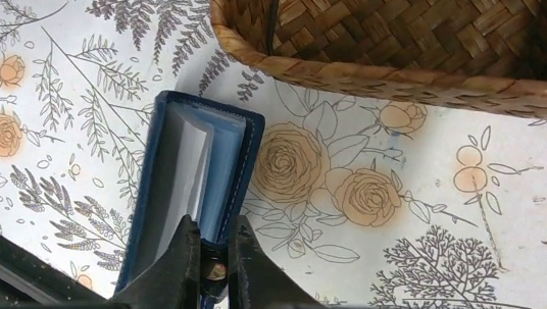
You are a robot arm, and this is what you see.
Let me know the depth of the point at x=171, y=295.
8 centimeters

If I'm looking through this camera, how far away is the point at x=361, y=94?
18 centimeters

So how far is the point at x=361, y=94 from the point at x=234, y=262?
11 centimeters

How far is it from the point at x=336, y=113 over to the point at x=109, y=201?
13 centimeters

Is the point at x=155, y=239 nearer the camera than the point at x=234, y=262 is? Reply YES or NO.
NO

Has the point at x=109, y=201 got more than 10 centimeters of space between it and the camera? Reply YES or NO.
YES

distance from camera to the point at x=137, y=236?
20 centimeters

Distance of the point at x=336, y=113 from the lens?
21 centimeters

